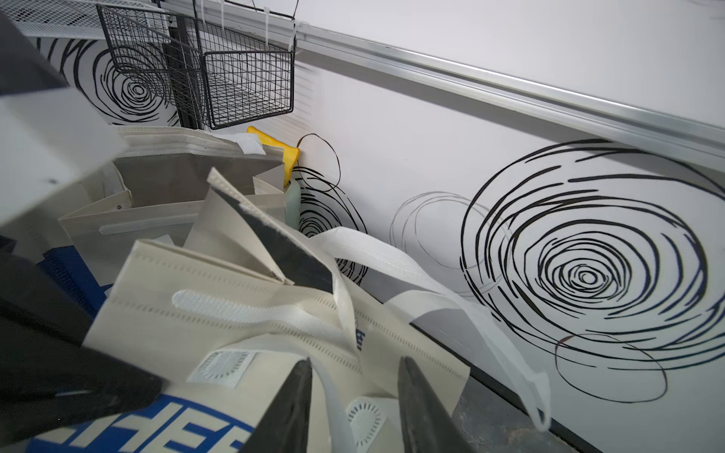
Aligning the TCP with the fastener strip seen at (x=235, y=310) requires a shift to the left.
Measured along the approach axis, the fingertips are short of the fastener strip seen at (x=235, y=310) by 2.5 cm.
